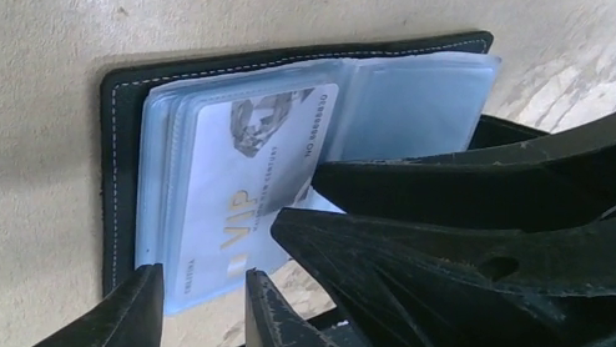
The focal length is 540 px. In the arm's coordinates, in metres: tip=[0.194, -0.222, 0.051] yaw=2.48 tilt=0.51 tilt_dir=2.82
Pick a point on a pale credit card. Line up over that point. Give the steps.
Pale credit card: at (257, 134)
Spot straight below the gripper: (156, 205)
Error right in the picture ≈ 0.034 m
Error up in the picture ≈ 0.019 m
Picture right, in the arm's axes = (cos(yaw), sin(yaw)) = (cos(2.48), sin(2.48)) = (-0.789, 0.614)
Picture up, in the arm's axes = (-sin(yaw), cos(yaw)) = (-0.614, -0.789)
Move = error right × picture right + error up × picture up = 0.034 × (-0.789, 0.614) + 0.019 × (-0.614, -0.789) = (-0.038, 0.006) m
Target = tip + move = (0.194, -0.222) + (-0.038, 0.006) = (0.156, -0.216) m
Length of the move = √((-0.038)² + 0.006²) = 0.038 m
Already lined up (within 0.02 m)? 0.038 ≥ 0.02, so no
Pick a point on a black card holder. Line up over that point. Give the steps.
Black card holder: at (129, 81)
Spot straight below the gripper: (156, 205)
Error right in the picture ≈ -0.003 m
Error up in the picture ≈ 0.042 m
Picture right, in the arm's axes = (cos(yaw), sin(yaw)) = (cos(2.48), sin(2.48)) = (-0.789, 0.614)
Picture up, in the arm's axes = (-sin(yaw), cos(yaw)) = (-0.614, -0.789)
Move = error right × picture right + error up × picture up = -0.003 × (-0.789, 0.614) + 0.042 × (-0.614, -0.789) = (-0.023, -0.035) m
Target = tip + move = (0.194, -0.222) + (-0.023, -0.035) = (0.171, -0.257) m
Length of the move = √((-0.023)² + (-0.035)²) = 0.042 m
Already lined up (within 0.02 m)? 0.042 ≥ 0.02, so no
